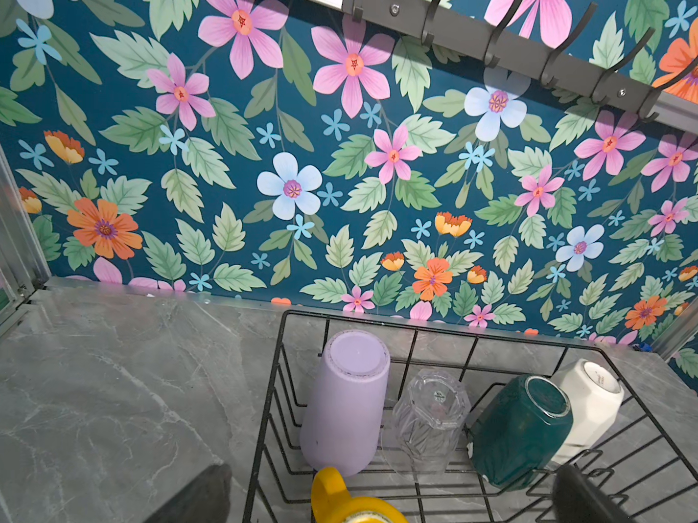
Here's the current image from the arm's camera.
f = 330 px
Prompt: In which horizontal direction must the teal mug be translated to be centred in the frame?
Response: left

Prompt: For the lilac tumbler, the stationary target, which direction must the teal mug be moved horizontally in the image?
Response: left

